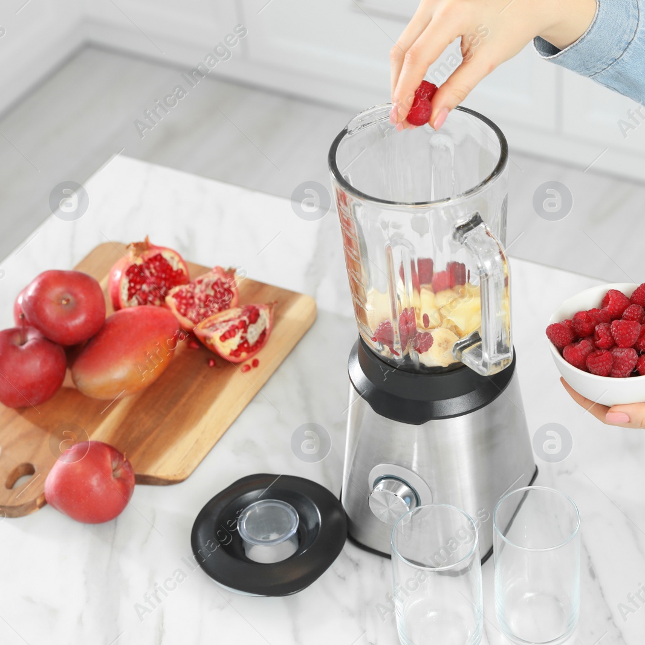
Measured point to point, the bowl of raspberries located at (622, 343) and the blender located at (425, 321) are 0.16 metres apart.
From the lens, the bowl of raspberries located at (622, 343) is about 1.16 metres away.
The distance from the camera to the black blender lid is 1.22 metres.
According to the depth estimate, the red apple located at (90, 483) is 1.24 metres from the camera.
